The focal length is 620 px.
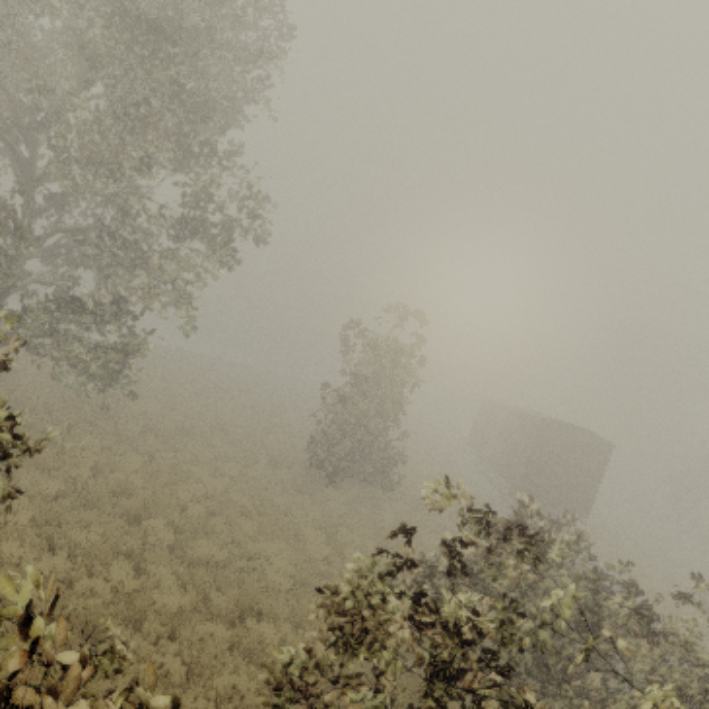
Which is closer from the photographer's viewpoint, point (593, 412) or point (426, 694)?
point (426, 694)

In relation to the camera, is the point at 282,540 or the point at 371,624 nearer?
the point at 371,624

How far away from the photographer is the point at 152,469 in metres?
17.4

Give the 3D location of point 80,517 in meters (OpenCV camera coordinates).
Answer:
(-5.46, 3.22, 11.86)

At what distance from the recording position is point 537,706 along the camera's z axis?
486 centimetres

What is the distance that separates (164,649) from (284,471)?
12.7 m

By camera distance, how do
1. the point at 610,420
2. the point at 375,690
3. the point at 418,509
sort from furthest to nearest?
1. the point at 610,420
2. the point at 418,509
3. the point at 375,690

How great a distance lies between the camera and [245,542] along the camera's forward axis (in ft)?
48.6

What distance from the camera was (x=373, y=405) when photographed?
77.9 feet

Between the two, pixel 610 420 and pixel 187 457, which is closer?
pixel 187 457

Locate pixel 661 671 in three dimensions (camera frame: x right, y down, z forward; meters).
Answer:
(4.19, 4.39, 9.45)

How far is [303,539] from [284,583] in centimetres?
395

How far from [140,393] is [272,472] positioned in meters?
8.33

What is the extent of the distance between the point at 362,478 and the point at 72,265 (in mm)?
14745

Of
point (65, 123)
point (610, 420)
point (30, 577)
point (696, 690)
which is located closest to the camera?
point (30, 577)

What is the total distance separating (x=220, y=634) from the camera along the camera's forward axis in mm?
9694

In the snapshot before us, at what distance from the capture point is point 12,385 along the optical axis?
20.0 metres
